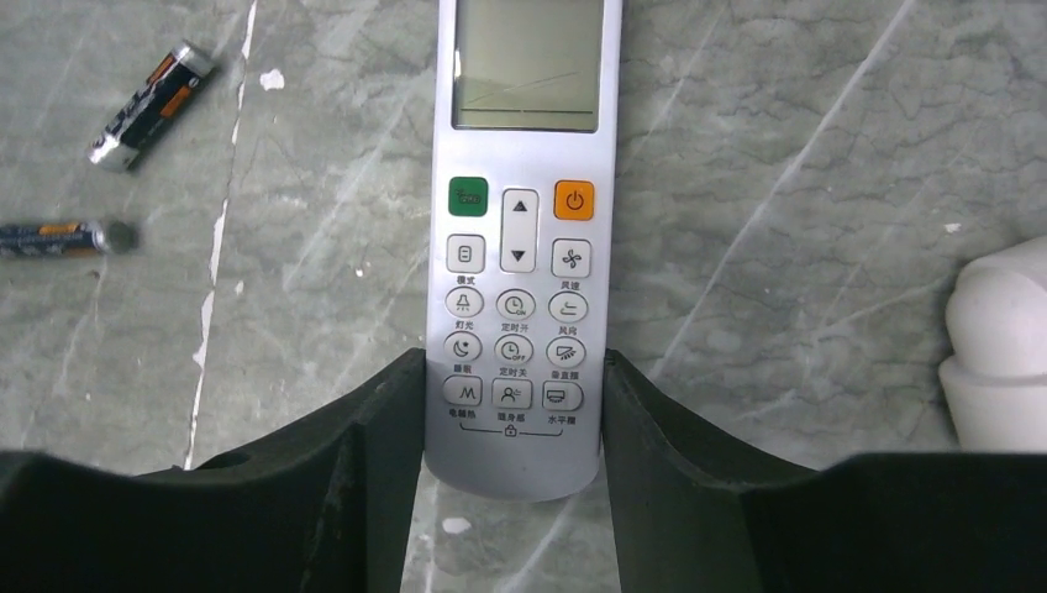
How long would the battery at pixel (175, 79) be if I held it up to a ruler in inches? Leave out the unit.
1.7

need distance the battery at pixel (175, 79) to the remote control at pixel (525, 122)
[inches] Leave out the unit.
3.9

